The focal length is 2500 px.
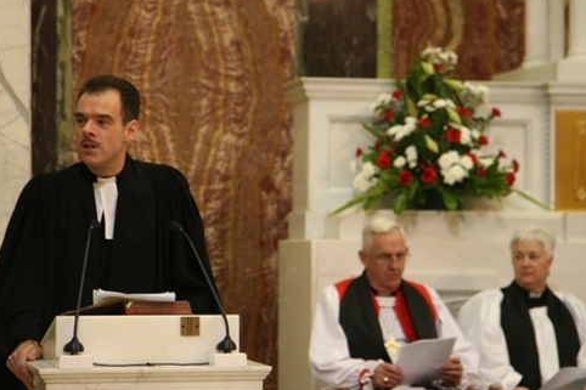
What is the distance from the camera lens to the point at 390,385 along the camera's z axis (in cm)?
1237

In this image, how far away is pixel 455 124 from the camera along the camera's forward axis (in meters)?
14.4

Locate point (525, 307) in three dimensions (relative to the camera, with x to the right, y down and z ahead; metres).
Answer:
(1.28, 0.62, 13.73)

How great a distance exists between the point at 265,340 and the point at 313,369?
347 cm

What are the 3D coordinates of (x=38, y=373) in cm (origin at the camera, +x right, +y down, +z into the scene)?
(-70, 49, 687)

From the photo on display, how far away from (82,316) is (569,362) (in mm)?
6839

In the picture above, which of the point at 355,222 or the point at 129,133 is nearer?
the point at 129,133

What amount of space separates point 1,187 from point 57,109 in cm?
112

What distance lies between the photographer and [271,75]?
16.4 meters

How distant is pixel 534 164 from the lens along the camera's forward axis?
594 inches

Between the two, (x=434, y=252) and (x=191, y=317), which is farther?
(x=434, y=252)

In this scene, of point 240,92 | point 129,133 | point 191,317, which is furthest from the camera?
point 240,92

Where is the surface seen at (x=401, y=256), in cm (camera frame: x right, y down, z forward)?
(57, 32, 1305)

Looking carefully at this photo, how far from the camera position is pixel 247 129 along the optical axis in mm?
16353

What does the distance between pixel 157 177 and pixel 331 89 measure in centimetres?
582

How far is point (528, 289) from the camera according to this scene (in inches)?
543

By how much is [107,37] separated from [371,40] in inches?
73.7

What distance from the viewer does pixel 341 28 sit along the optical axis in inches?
654

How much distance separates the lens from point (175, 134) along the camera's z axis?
16.2 meters

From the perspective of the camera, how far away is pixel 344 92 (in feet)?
48.1

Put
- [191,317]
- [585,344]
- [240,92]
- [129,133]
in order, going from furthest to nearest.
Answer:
[240,92] → [585,344] → [129,133] → [191,317]

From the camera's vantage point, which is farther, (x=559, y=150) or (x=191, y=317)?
(x=559, y=150)

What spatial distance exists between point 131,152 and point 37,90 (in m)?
0.79
